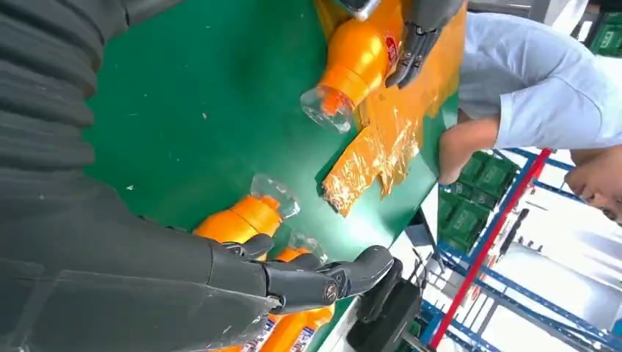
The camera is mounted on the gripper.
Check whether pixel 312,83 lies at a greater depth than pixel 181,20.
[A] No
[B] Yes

[B] Yes

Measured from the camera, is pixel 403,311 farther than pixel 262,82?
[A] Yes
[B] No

[A] Yes

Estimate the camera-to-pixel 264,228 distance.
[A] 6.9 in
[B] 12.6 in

[B] 12.6 in

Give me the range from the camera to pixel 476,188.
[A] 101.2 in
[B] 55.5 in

[A] 101.2 in

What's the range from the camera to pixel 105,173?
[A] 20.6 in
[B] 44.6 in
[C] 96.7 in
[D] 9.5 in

[D] 9.5 in

